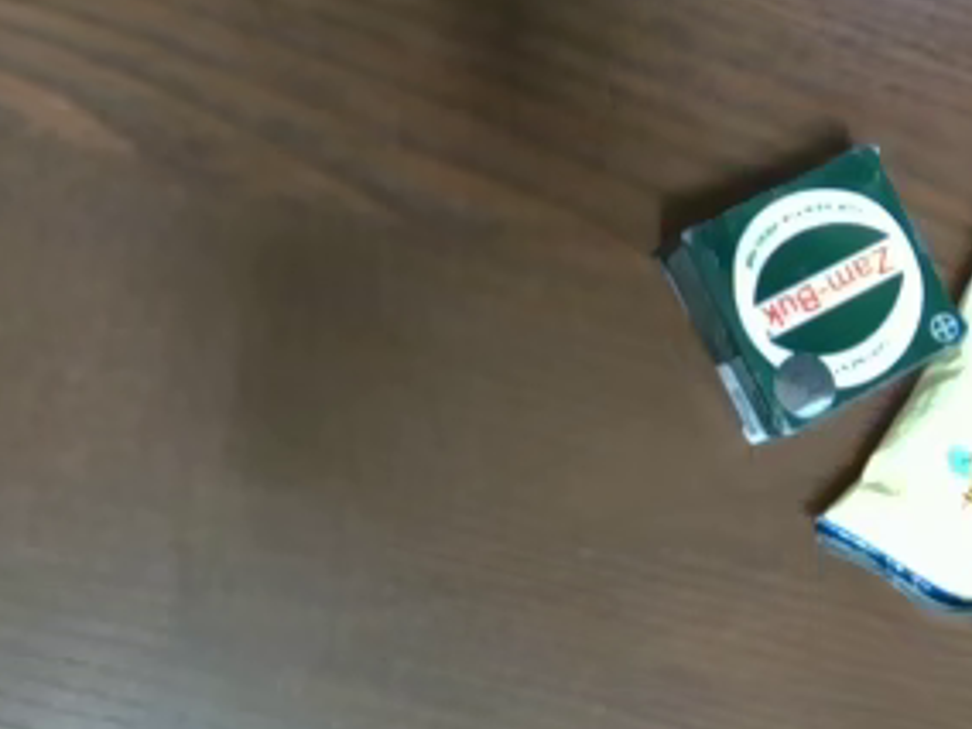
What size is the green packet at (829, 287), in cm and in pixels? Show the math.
Real size ≈ 6.6 cm
Edge pixels: (706, 347), (918, 244)
Apparent size = sqrt((918 - 706)^2 + (347 - 244)^2) = 236 px
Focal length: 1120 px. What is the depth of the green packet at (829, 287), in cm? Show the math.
Depth = focal length * real size / apparent size = 1120 * 6.6 / 236 = 31.3 cm
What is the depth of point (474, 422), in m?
0.317
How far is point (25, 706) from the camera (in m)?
0.299
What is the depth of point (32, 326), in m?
0.305
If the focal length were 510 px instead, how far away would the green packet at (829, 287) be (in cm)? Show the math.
Depth = focal length * real size / apparent size = 510 * 6.6 / 236 = 14.3 cm
